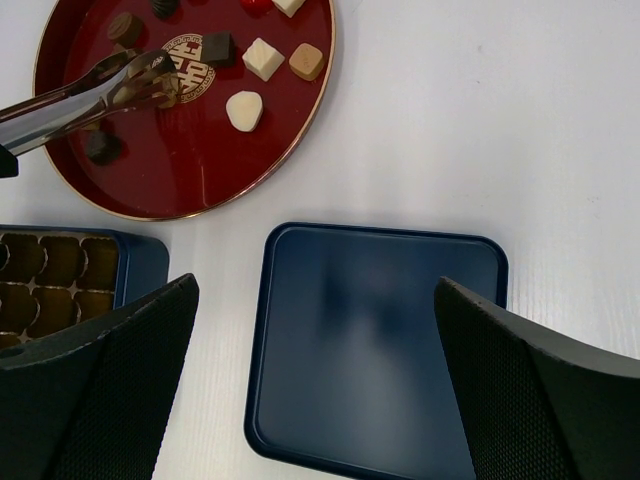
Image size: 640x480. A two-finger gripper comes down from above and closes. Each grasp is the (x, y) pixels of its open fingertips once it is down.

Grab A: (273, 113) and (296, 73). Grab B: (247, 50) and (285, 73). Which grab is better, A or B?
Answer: B

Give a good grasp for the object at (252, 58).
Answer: [[245, 84], [286, 43]]

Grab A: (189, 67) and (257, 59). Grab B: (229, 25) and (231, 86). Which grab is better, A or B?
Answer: B

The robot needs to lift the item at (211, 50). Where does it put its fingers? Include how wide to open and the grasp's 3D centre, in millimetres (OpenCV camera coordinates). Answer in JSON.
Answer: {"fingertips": [[199, 37], [244, 81]], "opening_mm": 69, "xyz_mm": [-92, -166, 358]}

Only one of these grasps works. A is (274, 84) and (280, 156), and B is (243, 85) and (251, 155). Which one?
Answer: B

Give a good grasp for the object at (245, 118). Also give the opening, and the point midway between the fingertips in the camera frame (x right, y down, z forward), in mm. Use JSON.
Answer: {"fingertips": [[230, 138], [274, 95]], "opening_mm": 54, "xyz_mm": [-60, -107, 343]}

